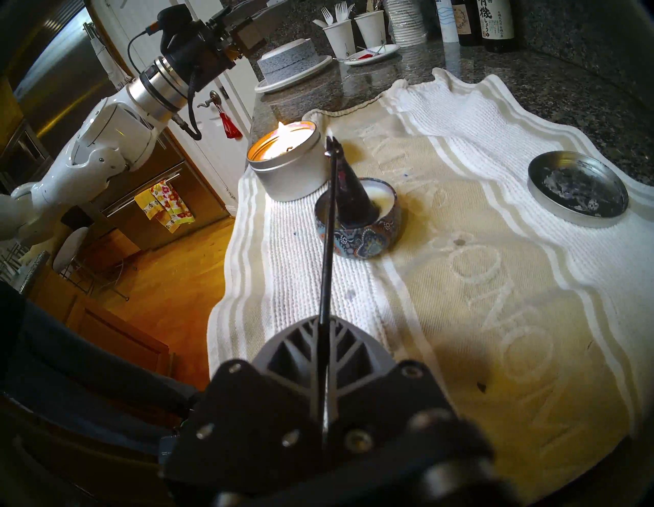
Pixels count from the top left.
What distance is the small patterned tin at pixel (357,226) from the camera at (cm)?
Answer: 16cm or so.
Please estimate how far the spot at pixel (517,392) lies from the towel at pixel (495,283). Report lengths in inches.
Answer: They're about 2in apart.
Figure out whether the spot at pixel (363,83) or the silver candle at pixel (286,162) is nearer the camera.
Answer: That would be the silver candle at pixel (286,162).
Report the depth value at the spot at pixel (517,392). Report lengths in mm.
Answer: 97mm, roughly.
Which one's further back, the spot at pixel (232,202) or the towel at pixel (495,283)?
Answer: The spot at pixel (232,202) is more distant.
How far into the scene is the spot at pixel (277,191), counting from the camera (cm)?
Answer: It's roughly 26cm from the lens.
